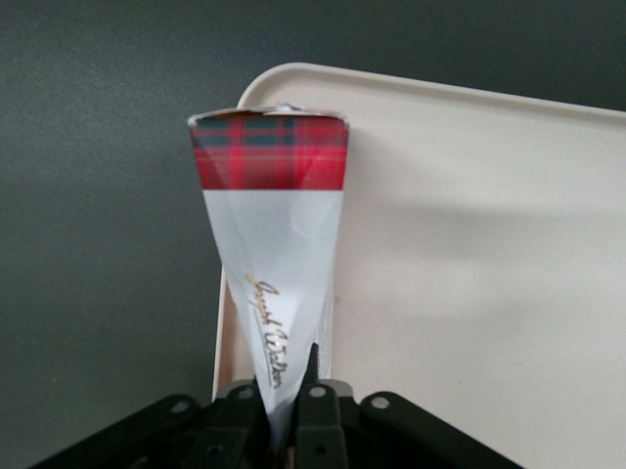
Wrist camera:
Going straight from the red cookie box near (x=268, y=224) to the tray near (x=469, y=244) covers 15.5cm.
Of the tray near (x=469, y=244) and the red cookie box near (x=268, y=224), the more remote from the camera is the tray.
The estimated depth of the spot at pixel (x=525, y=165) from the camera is 22.1cm.
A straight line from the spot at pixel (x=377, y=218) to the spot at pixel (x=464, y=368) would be 11.5cm long.
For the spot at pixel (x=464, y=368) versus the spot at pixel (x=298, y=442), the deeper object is the spot at pixel (x=464, y=368).
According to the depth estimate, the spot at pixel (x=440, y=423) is 10.0cm from the camera.
